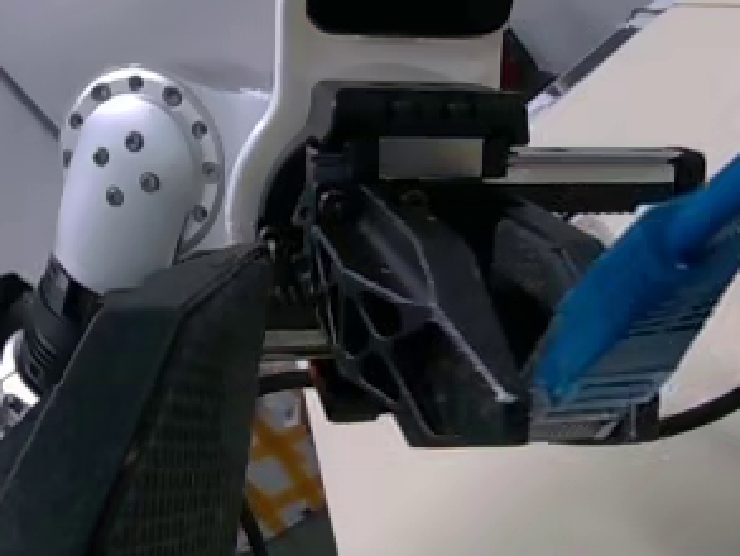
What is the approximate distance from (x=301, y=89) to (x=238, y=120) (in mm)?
78

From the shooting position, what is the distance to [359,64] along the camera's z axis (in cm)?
18.9

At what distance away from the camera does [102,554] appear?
0.062 m

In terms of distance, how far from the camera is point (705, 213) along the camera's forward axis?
8.4 cm

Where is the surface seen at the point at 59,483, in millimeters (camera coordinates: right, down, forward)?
(-19, 13, 65)

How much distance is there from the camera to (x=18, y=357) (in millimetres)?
341

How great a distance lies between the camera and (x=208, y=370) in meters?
0.083

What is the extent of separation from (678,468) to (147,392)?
0.296 metres

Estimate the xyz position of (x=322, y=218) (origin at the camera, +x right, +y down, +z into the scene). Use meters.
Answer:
(-0.008, -0.010, 0.173)

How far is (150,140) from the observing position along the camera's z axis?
26.7cm

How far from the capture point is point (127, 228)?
0.902 ft

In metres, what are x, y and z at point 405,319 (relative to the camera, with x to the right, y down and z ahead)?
(0.005, 0.006, 0.141)

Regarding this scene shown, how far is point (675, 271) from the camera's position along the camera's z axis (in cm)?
9.1

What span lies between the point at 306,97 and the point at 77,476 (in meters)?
0.135

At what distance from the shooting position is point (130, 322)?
0.079m

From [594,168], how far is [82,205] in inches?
5.70

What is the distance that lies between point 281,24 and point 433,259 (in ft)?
0.207
